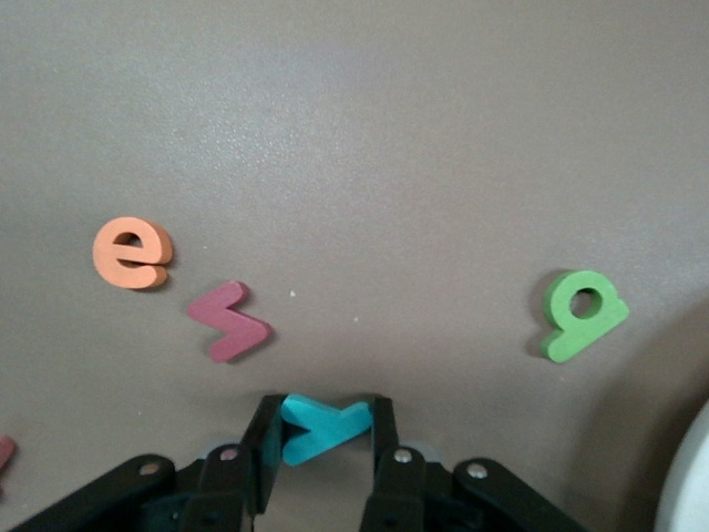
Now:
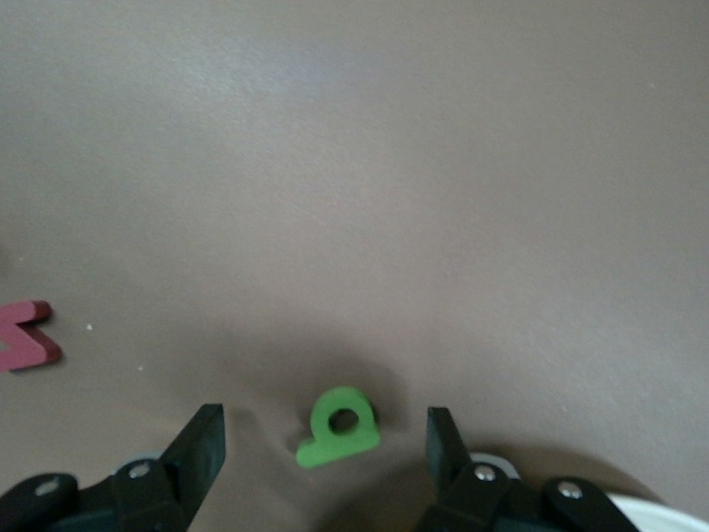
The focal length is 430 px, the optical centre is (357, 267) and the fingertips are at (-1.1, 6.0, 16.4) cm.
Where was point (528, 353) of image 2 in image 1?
out of view
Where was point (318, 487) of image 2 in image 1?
[574, 383]
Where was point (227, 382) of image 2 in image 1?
[446, 308]
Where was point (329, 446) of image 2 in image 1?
[579, 332]
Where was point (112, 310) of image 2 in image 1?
[307, 273]
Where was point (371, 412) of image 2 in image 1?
[612, 285]
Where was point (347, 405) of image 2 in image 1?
[585, 284]
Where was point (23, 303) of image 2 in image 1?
[229, 284]
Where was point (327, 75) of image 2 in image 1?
out of view
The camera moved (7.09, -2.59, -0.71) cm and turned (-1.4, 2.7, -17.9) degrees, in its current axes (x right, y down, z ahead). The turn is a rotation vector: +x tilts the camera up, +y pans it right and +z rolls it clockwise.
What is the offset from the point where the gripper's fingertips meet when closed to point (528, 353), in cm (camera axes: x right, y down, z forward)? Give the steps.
Same point in image 1: out of view, so can't triangulate
Depth by eye ≈ 16.8 cm
Right of the camera = (x - centre x) * depth / focal length = (528 - 357) * 16.8 / 430 = 6.7 cm
Down from the camera = (y - centre y) * depth / focal length = (353 - 267) * 16.8 / 430 = 3.4 cm
Offset = (right, down, depth) - fingertips = (6.7, 3.4, 16.8) - (-1.1, 6.0, 16.4) = (7.8, -2.6, 0.4) cm
Between the fingers? no
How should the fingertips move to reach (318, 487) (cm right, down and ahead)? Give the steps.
Same point in image 1: (574, 383)
Lens distortion: small
Corrected for the turn = (574, 383) rotated by (1.4, -2.7, 17.9) degrees = (505, 426)
Parallax in x = 505 - 318 = 187 px
Pixels from centre = 505 - 357 = 148 px
Depth = (focal length * move right - pixels from centre * move ahead) / parallax = (430 * 7.09 - 148 * (-0.71)) / 187 = (3048.7 - (-105.08)) / 187 = 3153.78 / 187 = 16.9 cm
Right of the camera = (x - centre x) * depth / focal length = (318 - 357) * 16.9 / 430 = -1.5 cm
Down from the camera = (y - centre y) * depth / focal length = (487 - 267) * 16.9 / 430 = 8.6 cm
Offset = (right, down, depth) - fingertips = (-1.5, 8.6, 16.9) - (-1.1, 6.0, 16.4) = (-0.4, 2.6, 0.5) cm
Between the fingers? no
